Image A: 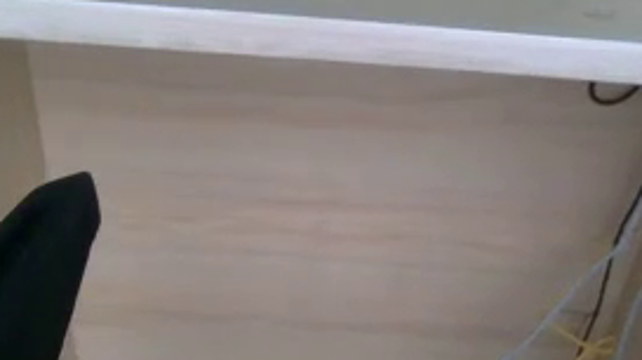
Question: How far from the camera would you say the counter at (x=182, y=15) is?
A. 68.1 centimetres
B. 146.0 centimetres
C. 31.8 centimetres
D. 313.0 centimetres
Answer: C.

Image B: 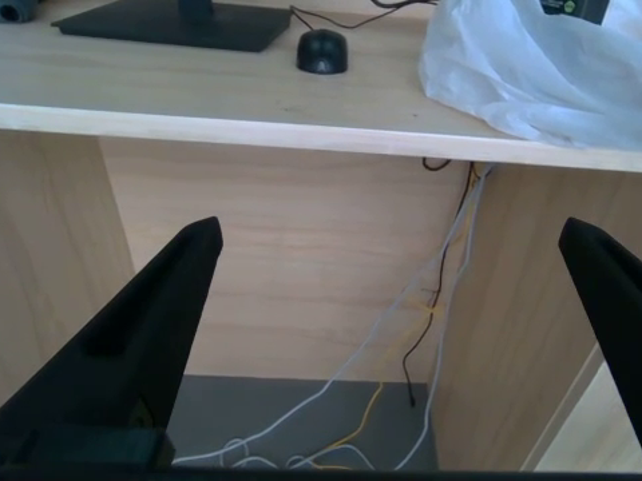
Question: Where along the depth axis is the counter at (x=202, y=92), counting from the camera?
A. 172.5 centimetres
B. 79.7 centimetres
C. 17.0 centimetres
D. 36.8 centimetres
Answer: D.

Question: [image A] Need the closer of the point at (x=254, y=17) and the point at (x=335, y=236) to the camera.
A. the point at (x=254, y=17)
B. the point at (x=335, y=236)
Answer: A.

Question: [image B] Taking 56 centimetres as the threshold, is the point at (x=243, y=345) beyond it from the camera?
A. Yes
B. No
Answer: A.

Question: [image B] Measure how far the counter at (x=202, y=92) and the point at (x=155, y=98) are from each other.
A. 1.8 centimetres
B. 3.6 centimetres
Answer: B.

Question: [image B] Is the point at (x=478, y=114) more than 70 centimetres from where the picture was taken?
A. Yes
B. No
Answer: B.

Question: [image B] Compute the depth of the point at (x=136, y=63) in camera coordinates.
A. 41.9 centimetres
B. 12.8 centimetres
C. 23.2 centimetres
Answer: A.

